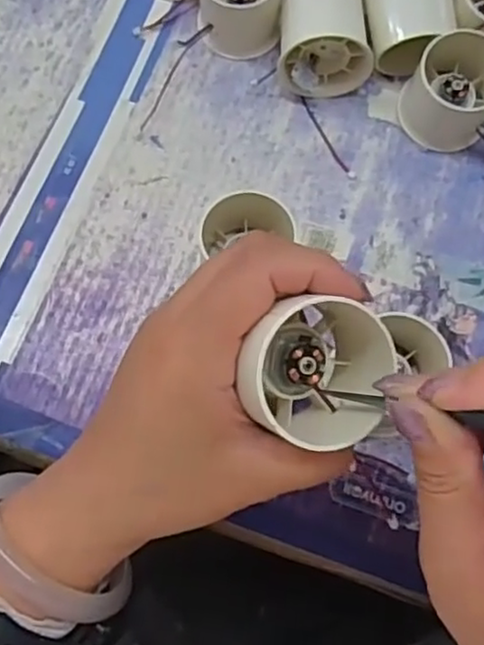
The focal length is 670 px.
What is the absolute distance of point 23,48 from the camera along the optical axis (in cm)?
43.5

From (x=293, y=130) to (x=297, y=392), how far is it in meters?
0.223

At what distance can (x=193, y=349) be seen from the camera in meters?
0.225

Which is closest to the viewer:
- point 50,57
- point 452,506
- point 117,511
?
point 452,506

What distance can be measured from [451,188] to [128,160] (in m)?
0.200

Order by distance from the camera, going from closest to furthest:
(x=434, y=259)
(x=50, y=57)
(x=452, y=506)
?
(x=452, y=506) < (x=434, y=259) < (x=50, y=57)

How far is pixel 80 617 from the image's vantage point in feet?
0.864

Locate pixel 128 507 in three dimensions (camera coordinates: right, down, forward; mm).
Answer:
(-39, 63, 236)

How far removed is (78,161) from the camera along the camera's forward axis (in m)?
0.410

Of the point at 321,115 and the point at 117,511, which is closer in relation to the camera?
the point at 117,511

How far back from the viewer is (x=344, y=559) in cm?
34.8

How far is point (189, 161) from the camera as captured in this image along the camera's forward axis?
0.410 metres

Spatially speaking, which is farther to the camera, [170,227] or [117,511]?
[170,227]

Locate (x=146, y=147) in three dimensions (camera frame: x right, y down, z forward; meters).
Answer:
(-0.060, -0.110, 0.414)

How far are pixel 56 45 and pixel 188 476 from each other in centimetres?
32.7

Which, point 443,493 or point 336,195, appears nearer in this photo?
point 443,493

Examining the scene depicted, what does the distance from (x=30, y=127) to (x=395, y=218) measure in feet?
0.775

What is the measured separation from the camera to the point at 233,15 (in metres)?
0.408

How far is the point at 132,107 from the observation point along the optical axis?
1.376 ft

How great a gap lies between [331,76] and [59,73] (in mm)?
178

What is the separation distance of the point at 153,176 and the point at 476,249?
19.9 centimetres

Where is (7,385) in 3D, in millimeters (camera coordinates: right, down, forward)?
(-129, 34, 371)

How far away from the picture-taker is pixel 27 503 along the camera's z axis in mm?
259
